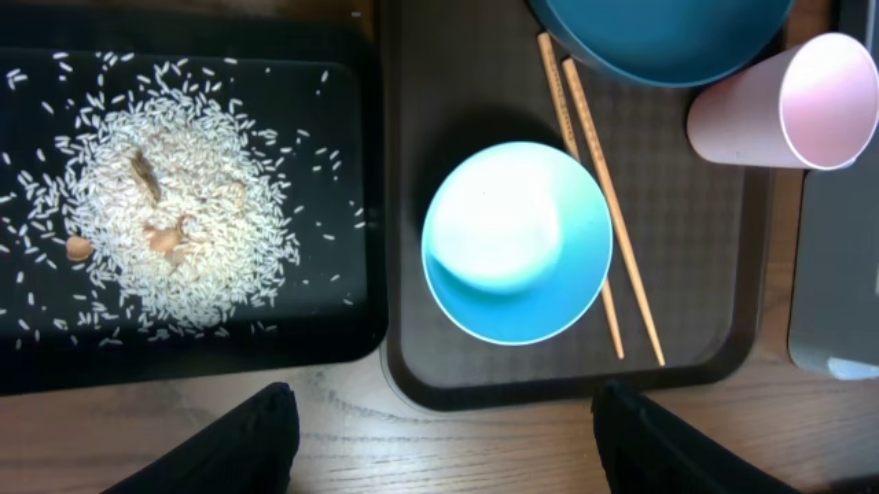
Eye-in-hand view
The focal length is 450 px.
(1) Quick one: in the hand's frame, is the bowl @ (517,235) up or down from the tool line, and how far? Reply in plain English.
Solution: The up/down move of the end effector in its own frame that lines it up with the bowl @ (517,235) is 5.6 cm down.
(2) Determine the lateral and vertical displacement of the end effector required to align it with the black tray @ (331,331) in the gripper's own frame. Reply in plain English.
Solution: It's 7.1 cm to the left and 10.4 cm down in the gripper's frame.
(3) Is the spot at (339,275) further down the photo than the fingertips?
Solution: No.
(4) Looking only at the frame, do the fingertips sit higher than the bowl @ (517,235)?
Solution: No.
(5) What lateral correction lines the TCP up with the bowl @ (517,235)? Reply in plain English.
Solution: Close to 5.2 cm to the right.
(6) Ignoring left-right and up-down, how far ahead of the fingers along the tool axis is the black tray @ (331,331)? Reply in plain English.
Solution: 16.5 cm along the approach axis.
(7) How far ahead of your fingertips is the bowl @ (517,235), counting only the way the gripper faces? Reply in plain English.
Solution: Something like 21.0 cm.
